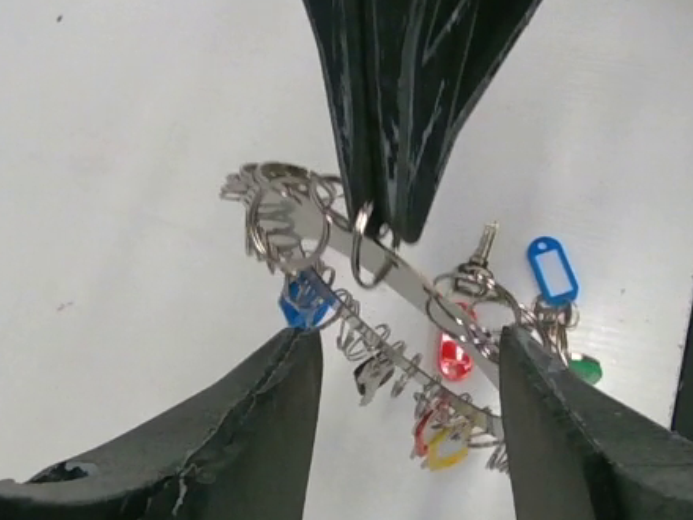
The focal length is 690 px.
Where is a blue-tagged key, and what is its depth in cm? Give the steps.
Pixel: (545, 252)
Edges: (542, 238), (564, 302)
Size in the image = √((564 − 542)² + (302 − 238)²) = 68 px
Real size ≈ 4.3 cm
Distance from the camera = focal length × real size / size in the image = 690 × 4.3 / 68 = 43.6 cm
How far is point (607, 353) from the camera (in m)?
0.408
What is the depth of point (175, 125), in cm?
50.4
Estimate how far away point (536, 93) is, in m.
0.471
